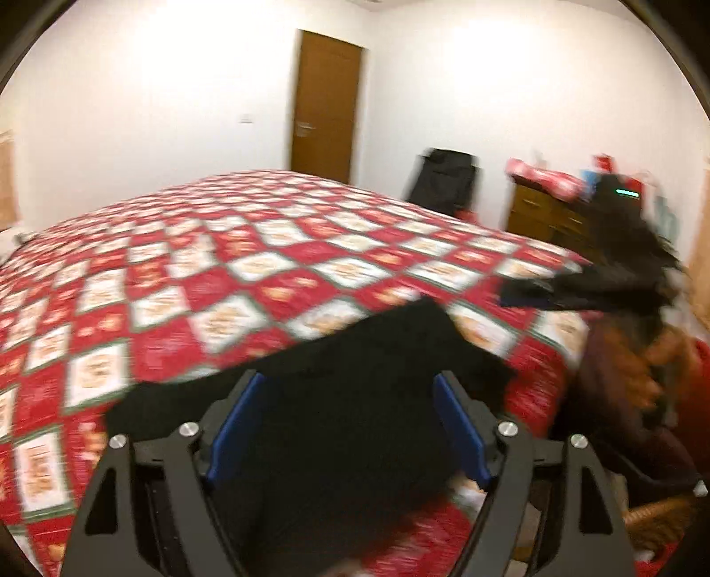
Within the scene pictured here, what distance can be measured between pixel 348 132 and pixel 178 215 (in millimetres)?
2495

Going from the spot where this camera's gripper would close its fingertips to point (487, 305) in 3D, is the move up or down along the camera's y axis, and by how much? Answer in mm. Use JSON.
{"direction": "up", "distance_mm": 32}

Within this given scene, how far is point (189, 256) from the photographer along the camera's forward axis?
1.409ft

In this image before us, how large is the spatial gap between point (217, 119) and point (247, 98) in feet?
1.092

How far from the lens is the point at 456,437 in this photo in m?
0.086

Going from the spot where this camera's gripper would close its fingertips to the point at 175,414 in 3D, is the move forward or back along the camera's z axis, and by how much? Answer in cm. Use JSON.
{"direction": "forward", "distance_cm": 2.8}

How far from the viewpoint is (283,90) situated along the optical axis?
6.177ft

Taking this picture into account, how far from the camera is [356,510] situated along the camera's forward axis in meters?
0.129

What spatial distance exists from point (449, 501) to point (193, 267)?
1.500 feet

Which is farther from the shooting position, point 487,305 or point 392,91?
point 392,91

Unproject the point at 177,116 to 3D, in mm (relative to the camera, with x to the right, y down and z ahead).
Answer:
(-1314, -1445, 1422)

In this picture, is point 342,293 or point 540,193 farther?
point 540,193

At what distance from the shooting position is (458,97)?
1.664 m

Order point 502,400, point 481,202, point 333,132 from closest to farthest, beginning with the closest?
point 502,400, point 481,202, point 333,132

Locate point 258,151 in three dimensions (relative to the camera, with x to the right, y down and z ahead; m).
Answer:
(-0.800, -1.359, 2.075)

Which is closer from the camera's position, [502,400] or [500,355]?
[502,400]

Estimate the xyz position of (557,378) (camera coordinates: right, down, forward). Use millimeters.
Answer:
(218, 78, 212)

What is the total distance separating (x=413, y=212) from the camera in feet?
2.429

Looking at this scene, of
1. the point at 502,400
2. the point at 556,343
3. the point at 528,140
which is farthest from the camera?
the point at 528,140

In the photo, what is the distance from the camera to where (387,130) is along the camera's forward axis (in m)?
2.358

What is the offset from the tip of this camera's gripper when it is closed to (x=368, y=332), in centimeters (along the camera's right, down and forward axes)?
(1.9, -0.8, 11.0)

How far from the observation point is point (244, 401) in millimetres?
96

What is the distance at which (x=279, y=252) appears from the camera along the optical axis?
0.438 m

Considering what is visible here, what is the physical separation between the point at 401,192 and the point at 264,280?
248.4 cm

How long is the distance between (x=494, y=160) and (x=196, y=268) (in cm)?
216.7

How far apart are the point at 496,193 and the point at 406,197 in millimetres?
815

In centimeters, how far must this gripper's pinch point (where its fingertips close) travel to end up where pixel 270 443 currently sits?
8.1
